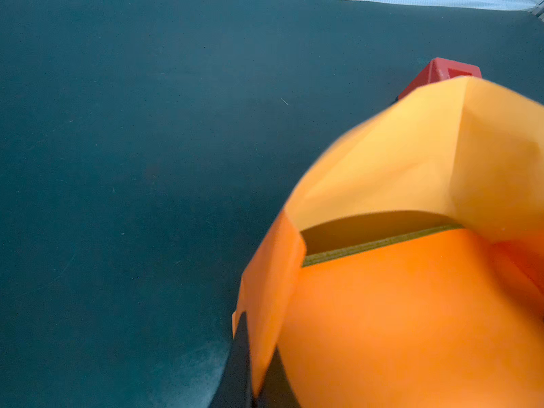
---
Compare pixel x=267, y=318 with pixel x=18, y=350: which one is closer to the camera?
pixel x=267, y=318

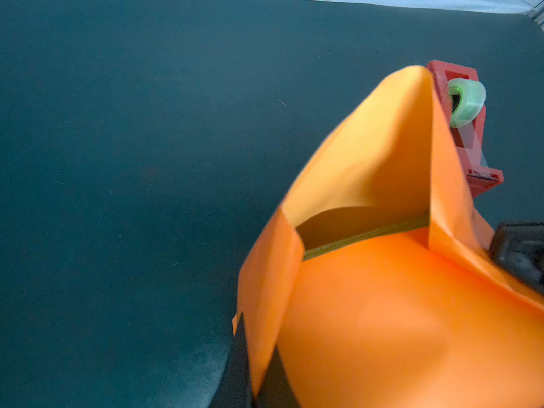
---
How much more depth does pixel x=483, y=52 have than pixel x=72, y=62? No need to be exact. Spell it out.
seventeen centimetres

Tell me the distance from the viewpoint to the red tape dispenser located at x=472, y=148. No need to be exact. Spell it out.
twenty-six centimetres

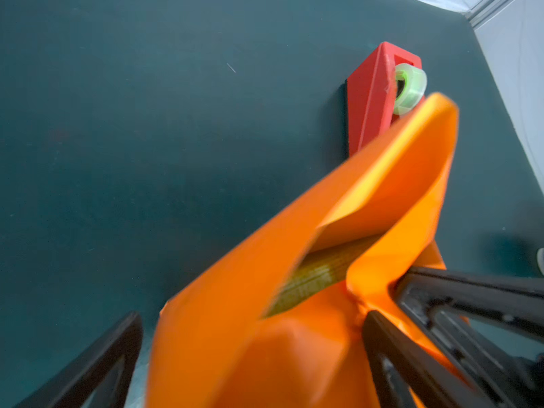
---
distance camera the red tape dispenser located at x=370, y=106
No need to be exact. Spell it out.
twenty-eight centimetres

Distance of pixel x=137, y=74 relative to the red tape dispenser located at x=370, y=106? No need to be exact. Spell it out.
twenty-six centimetres

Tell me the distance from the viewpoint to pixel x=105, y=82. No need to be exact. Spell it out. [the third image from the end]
twenty-six centimetres

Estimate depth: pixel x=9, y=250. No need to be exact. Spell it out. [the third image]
fifteen centimetres

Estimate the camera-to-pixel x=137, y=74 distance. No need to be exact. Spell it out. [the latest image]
twenty-two centimetres

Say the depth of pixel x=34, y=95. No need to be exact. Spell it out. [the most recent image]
eighteen centimetres

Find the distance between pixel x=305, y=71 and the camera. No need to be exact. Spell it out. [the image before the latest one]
thirty-three centimetres

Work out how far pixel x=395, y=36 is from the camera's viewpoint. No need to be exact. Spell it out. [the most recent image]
forty-one centimetres

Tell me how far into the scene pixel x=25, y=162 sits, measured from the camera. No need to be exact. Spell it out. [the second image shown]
twenty-one centimetres

